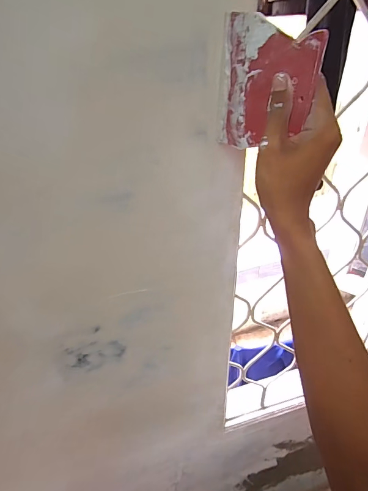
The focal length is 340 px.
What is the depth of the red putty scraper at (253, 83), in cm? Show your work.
Edges: (255, 12), (255, 147)
Physical size ~ 13.1 cm
Size in pixels = 147 - 12 = 135 px
Distance from the camera = focal length * physical size / size in pixels = 340 * 13.1 / 135 = 33.0 cm
